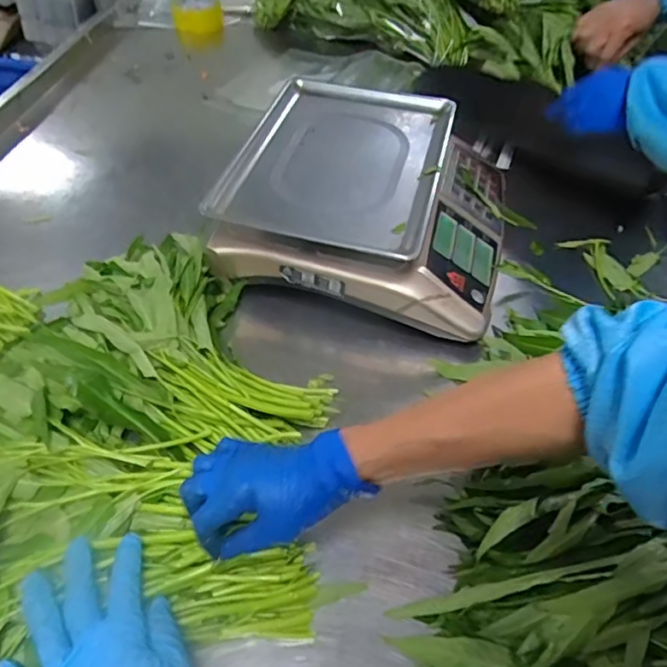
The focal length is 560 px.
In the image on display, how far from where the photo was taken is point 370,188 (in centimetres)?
65.6

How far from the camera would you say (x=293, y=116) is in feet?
2.437

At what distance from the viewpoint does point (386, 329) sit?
0.658 meters

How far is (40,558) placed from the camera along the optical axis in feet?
1.424

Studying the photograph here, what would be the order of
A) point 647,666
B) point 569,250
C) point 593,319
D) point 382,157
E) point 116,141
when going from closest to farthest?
point 593,319
point 647,666
point 382,157
point 569,250
point 116,141

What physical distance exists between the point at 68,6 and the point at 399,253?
1226 mm

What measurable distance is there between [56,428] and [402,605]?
0.334 meters

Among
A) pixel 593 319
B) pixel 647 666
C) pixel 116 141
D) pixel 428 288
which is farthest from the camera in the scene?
pixel 116 141

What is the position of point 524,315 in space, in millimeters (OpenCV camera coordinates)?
(235, -22, 692)

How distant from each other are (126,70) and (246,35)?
28.4cm

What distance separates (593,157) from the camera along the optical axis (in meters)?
0.814

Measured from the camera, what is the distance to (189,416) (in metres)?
0.528

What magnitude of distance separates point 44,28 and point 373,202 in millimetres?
1190

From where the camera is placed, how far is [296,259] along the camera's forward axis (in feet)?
2.056

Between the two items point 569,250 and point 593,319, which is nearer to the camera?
point 593,319

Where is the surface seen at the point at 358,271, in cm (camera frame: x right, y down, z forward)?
(2.8, -6.8, 61.4)

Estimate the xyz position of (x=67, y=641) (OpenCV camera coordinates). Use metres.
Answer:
(-0.175, 0.204, 0.371)

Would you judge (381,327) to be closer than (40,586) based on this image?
No

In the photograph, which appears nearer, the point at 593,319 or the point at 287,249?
the point at 593,319

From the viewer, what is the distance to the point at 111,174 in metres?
0.842

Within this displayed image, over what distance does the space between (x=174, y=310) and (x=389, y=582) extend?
334mm

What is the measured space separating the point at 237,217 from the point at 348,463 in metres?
0.322

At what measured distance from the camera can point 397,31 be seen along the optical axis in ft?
3.506
